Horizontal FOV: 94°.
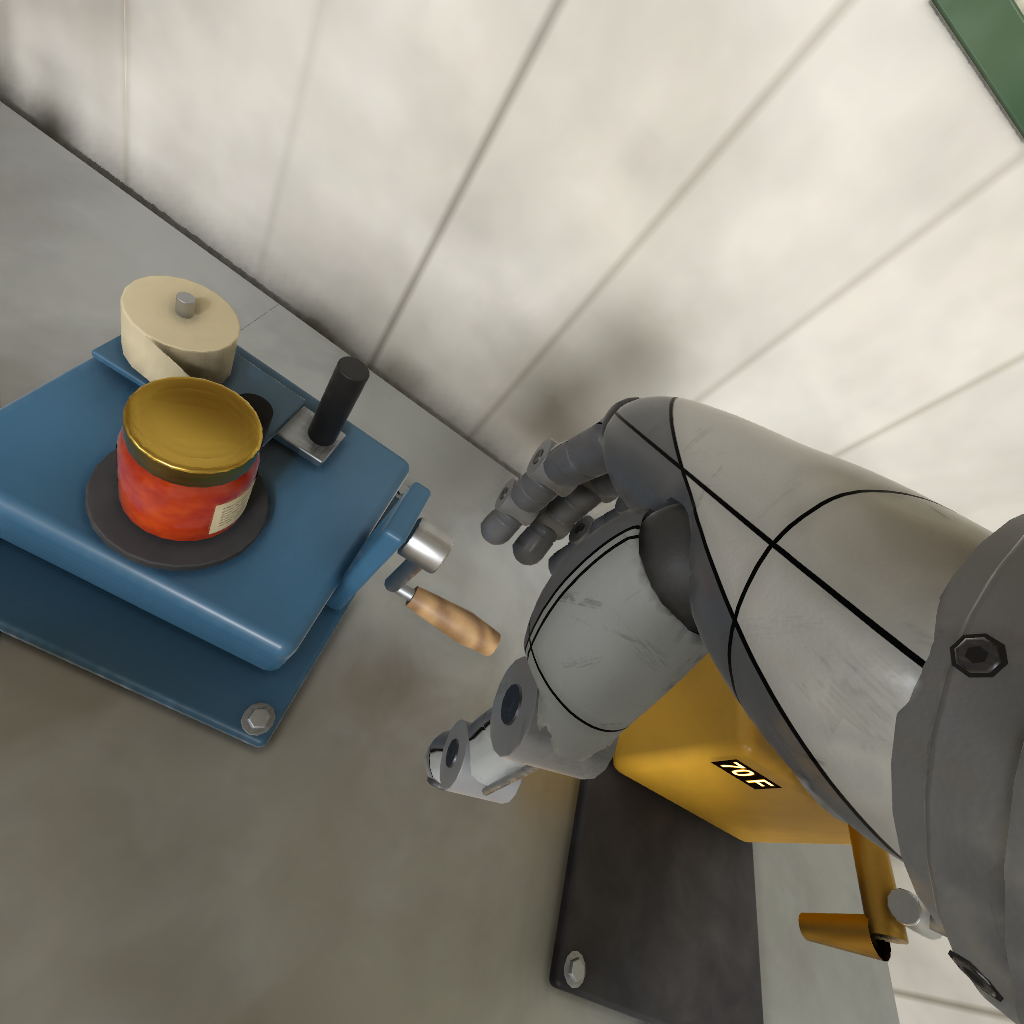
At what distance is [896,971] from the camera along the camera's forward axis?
1.10m

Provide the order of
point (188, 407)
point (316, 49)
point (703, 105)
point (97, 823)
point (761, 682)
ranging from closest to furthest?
1. point (761, 682)
2. point (188, 407)
3. point (97, 823)
4. point (703, 105)
5. point (316, 49)

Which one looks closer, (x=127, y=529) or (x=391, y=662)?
(x=127, y=529)

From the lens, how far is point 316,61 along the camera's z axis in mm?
392

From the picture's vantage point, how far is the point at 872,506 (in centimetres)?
6.2

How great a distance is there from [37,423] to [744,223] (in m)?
0.52

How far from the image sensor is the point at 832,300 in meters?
0.41

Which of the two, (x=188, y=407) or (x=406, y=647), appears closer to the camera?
(x=188, y=407)

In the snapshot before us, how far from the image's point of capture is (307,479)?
1.200ft

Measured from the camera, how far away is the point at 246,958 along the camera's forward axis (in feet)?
0.92

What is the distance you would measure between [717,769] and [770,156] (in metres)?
0.48

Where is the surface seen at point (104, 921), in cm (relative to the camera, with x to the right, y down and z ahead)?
(-21.8, 21.9, 25.6)

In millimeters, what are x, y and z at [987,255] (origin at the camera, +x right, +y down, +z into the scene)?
(363, -196, 365)

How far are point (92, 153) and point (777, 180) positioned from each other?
2.174 ft

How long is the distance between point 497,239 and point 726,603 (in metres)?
0.47

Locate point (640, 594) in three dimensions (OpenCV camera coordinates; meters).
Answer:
(0.022, 0.014, 0.083)

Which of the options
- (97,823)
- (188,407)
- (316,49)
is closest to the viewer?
(188,407)

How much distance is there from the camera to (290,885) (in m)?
0.30

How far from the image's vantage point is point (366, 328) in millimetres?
557

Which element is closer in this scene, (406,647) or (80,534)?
(80,534)

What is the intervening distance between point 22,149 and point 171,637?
48.4 cm

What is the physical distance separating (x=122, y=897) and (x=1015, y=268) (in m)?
0.73

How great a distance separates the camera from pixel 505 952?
35.5cm
